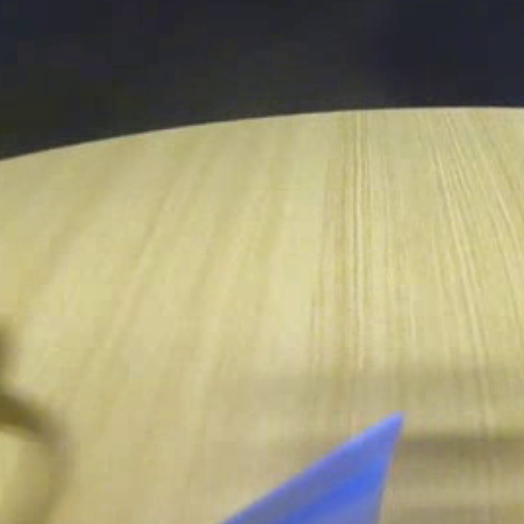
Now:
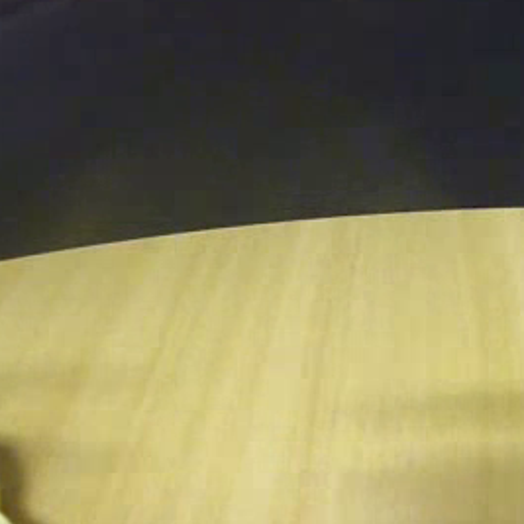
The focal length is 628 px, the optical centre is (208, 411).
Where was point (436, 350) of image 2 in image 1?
[462, 219]
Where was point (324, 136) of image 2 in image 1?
[336, 21]
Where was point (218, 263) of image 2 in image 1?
[213, 155]
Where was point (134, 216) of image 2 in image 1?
[123, 109]
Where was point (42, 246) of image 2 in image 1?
[18, 146]
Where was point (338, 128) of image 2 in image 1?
[350, 14]
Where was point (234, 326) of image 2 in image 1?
[236, 204]
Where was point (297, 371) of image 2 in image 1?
[312, 239]
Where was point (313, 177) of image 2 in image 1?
[319, 66]
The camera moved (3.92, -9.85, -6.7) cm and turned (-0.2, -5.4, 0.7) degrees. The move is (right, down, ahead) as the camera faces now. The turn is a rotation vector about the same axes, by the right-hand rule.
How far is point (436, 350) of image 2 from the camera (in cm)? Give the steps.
Match in image 1: (462, 219)
Lens distortion: too large to triangulate
Depth by eye ≈ 42.6 cm
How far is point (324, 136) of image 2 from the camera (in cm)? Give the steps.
Match in image 1: (336, 21)
Lens distortion: too large to triangulate
Depth by eye ≈ 44.8 cm
